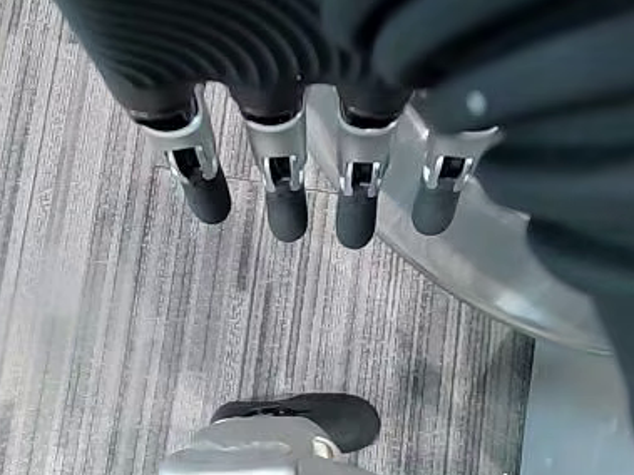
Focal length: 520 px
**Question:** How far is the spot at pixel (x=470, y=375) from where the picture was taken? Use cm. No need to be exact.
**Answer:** 56 centimeters

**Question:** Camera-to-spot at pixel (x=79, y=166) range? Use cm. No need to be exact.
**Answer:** 59 centimeters

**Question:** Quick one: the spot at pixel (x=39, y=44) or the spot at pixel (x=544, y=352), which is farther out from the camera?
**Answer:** the spot at pixel (x=39, y=44)

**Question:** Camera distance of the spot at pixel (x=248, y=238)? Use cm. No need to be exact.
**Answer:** 58 centimeters

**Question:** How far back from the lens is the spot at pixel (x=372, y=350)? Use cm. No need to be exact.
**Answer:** 56 centimeters

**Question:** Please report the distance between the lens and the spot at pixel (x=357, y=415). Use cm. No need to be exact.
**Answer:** 52 centimeters

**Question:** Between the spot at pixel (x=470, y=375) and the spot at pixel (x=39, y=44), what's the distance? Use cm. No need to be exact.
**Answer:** 60 centimeters

